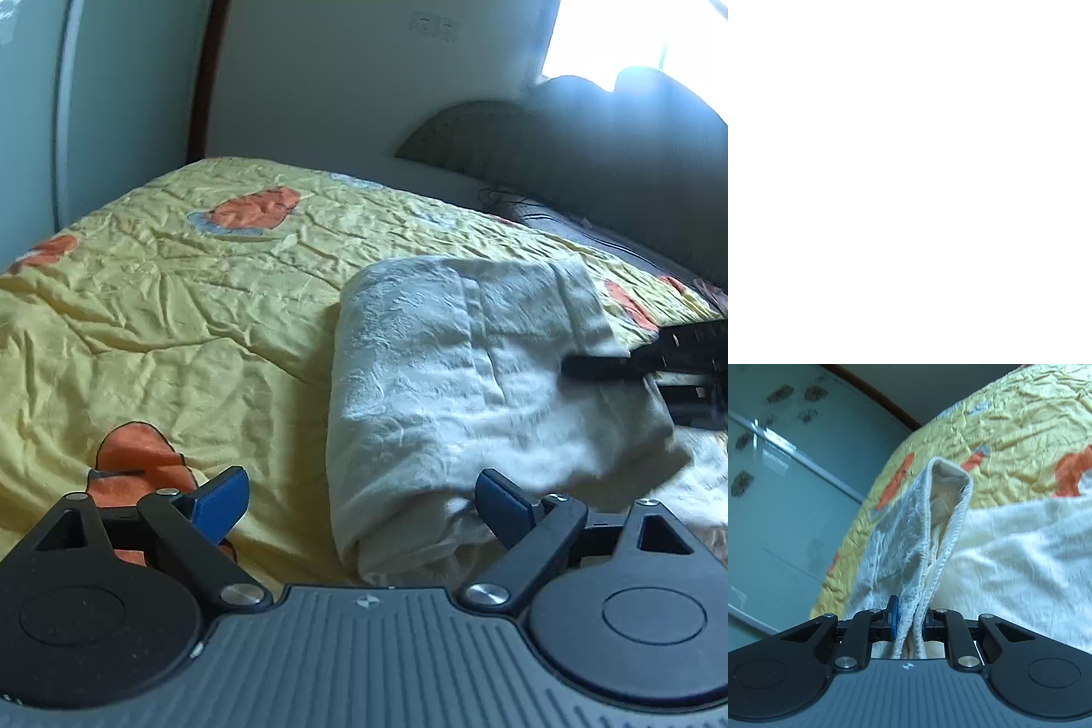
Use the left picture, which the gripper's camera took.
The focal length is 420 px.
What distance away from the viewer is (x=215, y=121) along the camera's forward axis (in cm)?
129.1

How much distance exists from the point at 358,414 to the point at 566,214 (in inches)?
58.57

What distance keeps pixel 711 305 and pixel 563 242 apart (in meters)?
0.798

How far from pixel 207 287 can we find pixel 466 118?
1.318 m

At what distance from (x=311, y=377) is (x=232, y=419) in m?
0.062

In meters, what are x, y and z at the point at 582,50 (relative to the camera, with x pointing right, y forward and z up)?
(0.825, 1.097, 1.210)

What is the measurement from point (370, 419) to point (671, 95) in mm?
1866

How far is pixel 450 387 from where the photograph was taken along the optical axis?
0.641 feet

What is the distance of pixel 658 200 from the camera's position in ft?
4.345

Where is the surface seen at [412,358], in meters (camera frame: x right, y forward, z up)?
(0.024, 0.206, 0.003)

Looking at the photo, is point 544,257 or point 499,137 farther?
point 499,137

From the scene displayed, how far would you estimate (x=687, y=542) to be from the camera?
0.213ft

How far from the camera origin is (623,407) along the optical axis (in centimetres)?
20.3

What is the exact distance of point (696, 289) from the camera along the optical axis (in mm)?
1186

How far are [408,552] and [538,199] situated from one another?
5.119 feet

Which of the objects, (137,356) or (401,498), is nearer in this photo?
(401,498)

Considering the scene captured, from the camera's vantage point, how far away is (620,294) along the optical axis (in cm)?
62.6

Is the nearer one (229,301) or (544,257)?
(229,301)

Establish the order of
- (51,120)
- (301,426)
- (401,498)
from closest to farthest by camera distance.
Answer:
1. (401,498)
2. (301,426)
3. (51,120)

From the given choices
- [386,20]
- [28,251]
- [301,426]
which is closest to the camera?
[301,426]

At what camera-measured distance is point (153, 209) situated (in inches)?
16.49

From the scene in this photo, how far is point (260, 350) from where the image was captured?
27.2cm

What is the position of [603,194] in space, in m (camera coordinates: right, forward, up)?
(0.930, 1.345, 0.671)
